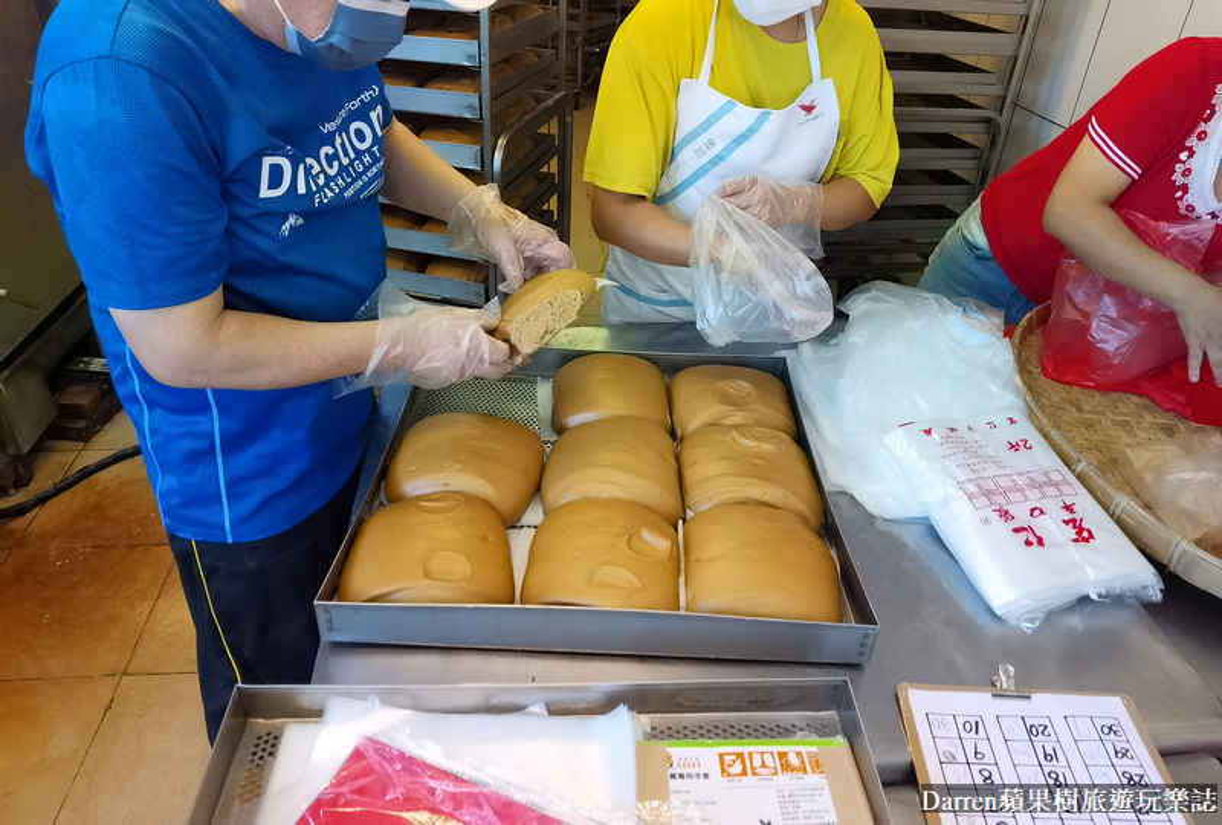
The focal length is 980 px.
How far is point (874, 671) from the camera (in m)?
1.098
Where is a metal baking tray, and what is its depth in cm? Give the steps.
Pixel: (590, 619)
Opposite edges: (352, 527), (874, 614)
Size in the image = √((874 - 352)² + (614 - 527)²) = 529 px
Actual size ≈ 57.8 cm
Depth = focal length · actual size / size in the image = 980 · 57.8 / 529 = 107.1 cm
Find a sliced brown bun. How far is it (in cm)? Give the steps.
Pixel: (544, 307)
Opposite edges: (501, 339), (588, 274)
Size in the image = √((588 - 501)² + (339 - 274)²) = 109 px
Actual size ≈ 14.5 cm
Depth = focal length · actual size / size in the image = 980 · 14.5 / 109 = 130.4 cm
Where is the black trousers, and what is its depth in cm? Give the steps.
Pixel: (258, 604)
Opposite edges: (210, 741), (356, 472)
Size in the image = √((356 - 210)² + (741 - 472)²) = 306 px
Actual size ≈ 43.1 cm
Depth = focal length · actual size / size in the image = 980 · 43.1 / 306 = 138.0 cm
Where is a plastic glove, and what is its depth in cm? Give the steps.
Pixel: (433, 344)
Opposite edges: (375, 342), (507, 344)
Size in the image = √((507 - 375)² + (344 - 342)²) = 132 px
Actual size ≈ 16.5 cm
Depth = focal length · actual size / size in the image = 980 · 16.5 / 132 = 122.5 cm
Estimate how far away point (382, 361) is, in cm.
119.5
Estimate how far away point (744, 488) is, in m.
1.250
